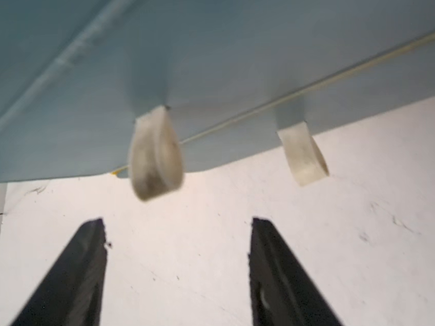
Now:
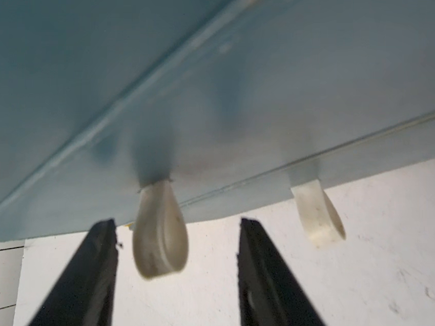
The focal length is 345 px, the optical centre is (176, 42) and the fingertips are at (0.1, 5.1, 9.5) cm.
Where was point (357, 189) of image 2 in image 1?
[336, 133]
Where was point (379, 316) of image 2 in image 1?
[350, 245]
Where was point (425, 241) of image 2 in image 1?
[395, 176]
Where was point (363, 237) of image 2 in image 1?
[338, 176]
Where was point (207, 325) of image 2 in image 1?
[186, 270]
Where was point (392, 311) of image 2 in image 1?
[361, 240]
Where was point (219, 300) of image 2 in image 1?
[198, 245]
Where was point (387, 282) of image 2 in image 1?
[357, 214]
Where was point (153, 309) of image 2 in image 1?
[133, 260]
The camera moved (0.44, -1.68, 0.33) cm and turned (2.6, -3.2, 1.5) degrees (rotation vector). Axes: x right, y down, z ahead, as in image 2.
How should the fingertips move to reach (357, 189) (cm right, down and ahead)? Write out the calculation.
In image 1: (336, 133)
Lens distortion: small, but non-square pixels can throw off triangulation
Depth by eye ≈ 16.4 cm
Right of the camera ≈ 8.7 cm
Down from the camera ≈ 6.5 cm
From the fingertips = (right, down, depth) − fingertips = (8.7, 6.5, 16.4) − (0.1, 5.1, 9.5) = (8.6, 1.4, 6.9) cm
If I closed now, would that point be between the fingertips? no
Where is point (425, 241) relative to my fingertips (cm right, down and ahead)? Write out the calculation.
In image 1: (395, 176)
Lens distortion: small
Without the rotation = (395, 176) rotated by (-2.6, 3.2, -1.5) degrees = (432, 194)
Parallax in y = 194 − 241 = -47 px
Pixels from centre = 194 − 42 = 152 px
Depth = (focal length × move down − pixels from centre × move ahead) / parallax = (345 × (-1.68) − 152 × 0.33) / (-47) = (-579.6 − 50.16) / (-47) = -629.76 / (-47) = 13.4 cm
Right of the camera ≈ 9.7 cm
Down from the camera ≈ 7.2 cm
From the fingertips = (right, down, depth) − fingertips = (9.7, 7.2, 13.4) − (0.1, 5.1, 9.5) = (9.6, 2.1, 3.9) cm
If I closed now, would that point be between the fingertips? no
